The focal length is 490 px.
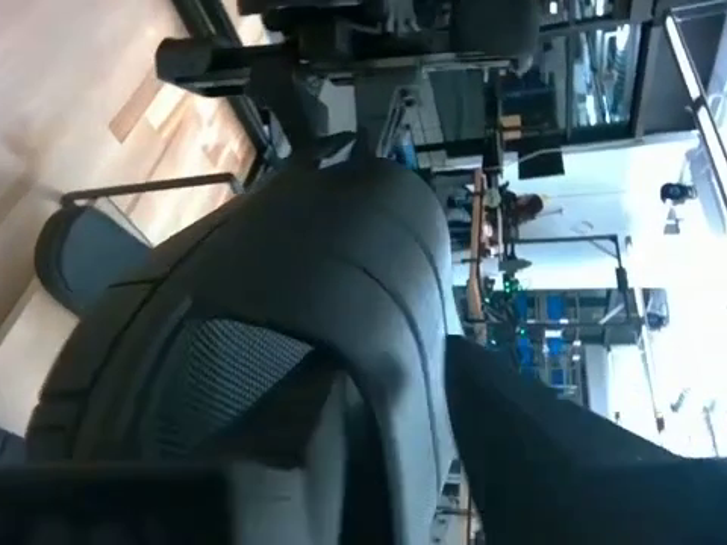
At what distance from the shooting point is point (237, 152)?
702mm

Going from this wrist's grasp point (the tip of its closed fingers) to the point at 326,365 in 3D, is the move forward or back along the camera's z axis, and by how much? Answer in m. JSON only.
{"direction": "back", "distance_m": 0.021}

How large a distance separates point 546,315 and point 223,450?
4.429m

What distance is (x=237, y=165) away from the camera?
27.59 inches

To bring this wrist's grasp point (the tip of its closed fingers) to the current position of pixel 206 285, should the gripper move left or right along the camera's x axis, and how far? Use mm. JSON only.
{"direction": "left", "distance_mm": 44}

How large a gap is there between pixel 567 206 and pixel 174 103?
415.2 cm

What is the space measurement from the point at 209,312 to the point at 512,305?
372.5cm

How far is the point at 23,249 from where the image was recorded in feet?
1.318

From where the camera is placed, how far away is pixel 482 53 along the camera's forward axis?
0.211 meters

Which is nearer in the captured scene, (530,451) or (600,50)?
(530,451)

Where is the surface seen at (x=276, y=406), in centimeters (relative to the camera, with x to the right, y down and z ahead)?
(-1.3, 2.0, 7.2)

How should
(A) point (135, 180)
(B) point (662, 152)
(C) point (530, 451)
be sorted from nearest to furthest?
(C) point (530, 451)
(A) point (135, 180)
(B) point (662, 152)

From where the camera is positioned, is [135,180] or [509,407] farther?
[135,180]

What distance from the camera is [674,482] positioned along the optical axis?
1.61 inches

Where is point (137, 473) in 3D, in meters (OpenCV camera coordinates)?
(-0.016, 0.014, 0.035)

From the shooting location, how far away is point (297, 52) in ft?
0.772

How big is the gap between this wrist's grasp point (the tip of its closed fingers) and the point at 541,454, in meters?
0.048

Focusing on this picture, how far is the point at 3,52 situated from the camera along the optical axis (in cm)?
39.1

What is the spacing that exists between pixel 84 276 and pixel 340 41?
0.266 m

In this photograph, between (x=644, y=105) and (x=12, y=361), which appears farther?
(x=644, y=105)

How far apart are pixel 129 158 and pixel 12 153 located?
0.127 metres

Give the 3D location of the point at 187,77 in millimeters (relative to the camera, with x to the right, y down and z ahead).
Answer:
(-88, -97, 243)

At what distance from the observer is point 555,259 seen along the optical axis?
13.479 ft

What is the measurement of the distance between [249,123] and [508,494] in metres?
0.718

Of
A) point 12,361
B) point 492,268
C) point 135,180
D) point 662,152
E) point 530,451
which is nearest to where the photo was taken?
point 530,451

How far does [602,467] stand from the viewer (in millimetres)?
56

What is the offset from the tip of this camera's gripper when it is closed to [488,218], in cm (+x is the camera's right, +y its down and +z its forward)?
(95.9, -43.6, 372.9)
